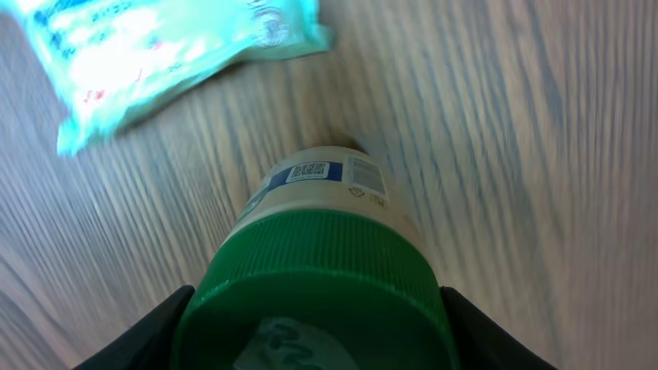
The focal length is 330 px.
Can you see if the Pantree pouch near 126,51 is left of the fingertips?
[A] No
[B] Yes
B
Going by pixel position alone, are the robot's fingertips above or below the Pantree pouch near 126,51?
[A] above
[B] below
B
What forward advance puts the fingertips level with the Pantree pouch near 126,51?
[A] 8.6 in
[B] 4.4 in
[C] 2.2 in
C
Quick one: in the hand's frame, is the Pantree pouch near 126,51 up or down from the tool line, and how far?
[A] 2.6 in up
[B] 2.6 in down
A
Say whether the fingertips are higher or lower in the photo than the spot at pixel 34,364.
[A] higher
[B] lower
A
